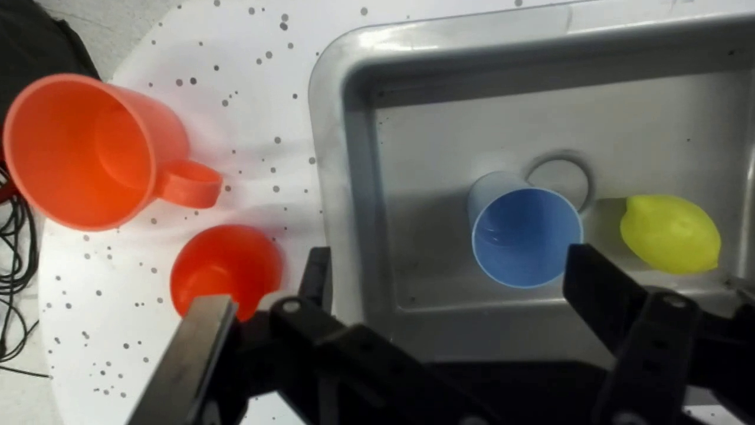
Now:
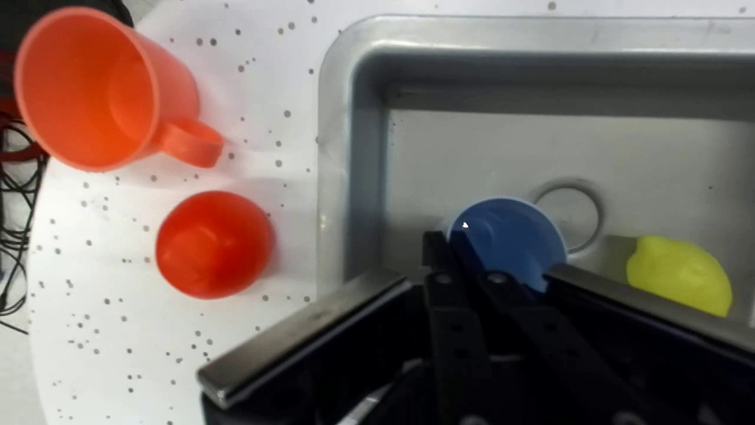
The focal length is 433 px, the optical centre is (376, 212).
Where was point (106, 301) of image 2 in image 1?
[125, 346]
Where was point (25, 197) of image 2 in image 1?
[5, 240]
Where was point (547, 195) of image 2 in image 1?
[537, 170]
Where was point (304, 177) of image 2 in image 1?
[303, 199]
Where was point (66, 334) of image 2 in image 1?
[91, 384]
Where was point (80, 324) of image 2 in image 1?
[102, 372]
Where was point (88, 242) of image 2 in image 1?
[98, 292]
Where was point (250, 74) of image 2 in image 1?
[235, 107]
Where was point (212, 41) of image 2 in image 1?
[192, 80]
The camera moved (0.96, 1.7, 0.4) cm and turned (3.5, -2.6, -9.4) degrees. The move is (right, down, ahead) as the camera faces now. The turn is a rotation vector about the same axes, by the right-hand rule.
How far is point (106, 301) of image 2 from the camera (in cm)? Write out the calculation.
In image 1: (125, 346)
Lens distortion: small
Corrected for the turn = (125, 346) rotated by (-3.5, 2.6, 9.4) degrees = (126, 330)
Shift in y = 330 − 301 = 29 px
Pixels from centre = 330 − 212 = 118 px
Depth = (focal length × move down − pixels from centre × move ahead) ÷ shift = (433 × 1.7 − 118 × 0.4) ÷ 29 = (736.1 − 47.2) ÷ 29 = 688.9 ÷ 29 = 23.8 cm
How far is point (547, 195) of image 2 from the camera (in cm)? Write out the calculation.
In image 1: (537, 170)
Lens distortion: small
Corrected for the turn = (537, 170) rotated by (-3.5, 2.6, 9.4) degrees = (562, 225)
Shift in y = 225 − 195 = 30 px
Pixels from centre = 225 − 212 = 13 px
Depth = (focal length × move down − pixels from centre × move ahead) ÷ shift = (433 × 1.7 − 13 × 0.4) ÷ 30 = (736.1 − 5.2) ÷ 30 = 730.9 ÷ 30 = 24.4 cm
